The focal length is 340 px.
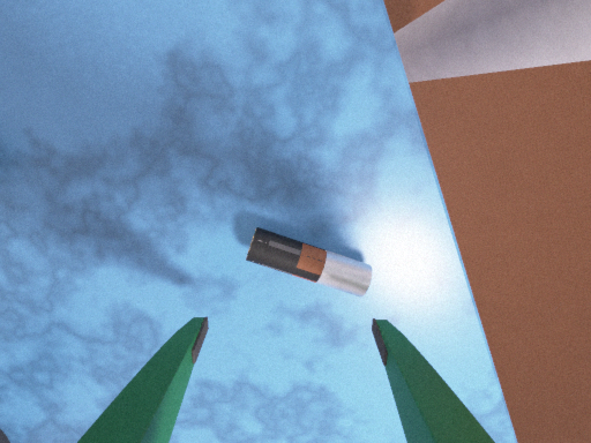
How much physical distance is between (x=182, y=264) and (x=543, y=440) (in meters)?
1.48

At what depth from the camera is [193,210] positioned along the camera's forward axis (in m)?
0.18

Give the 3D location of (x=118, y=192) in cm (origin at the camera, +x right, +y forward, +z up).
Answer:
(-9.2, 17.8, 1.5)

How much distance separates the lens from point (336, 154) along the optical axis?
0.17 metres

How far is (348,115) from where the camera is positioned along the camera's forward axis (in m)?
0.17

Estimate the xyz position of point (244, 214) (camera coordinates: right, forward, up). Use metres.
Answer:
(-0.027, 0.182, 0.004)

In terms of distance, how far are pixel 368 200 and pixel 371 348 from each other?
9.7 centimetres

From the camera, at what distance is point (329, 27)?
0.500ft

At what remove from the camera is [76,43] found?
6.08 inches

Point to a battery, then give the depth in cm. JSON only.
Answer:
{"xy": [309, 262], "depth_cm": 17.3}

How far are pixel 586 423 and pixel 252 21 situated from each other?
1.57 meters

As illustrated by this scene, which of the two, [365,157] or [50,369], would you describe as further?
[50,369]

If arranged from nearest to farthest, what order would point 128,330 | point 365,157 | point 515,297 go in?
point 365,157, point 128,330, point 515,297

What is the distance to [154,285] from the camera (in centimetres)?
19.7

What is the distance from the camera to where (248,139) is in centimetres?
16.9

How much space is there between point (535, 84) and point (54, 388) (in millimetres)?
973

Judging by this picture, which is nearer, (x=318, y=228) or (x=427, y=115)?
(x=318, y=228)

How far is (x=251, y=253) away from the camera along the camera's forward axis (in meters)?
0.17
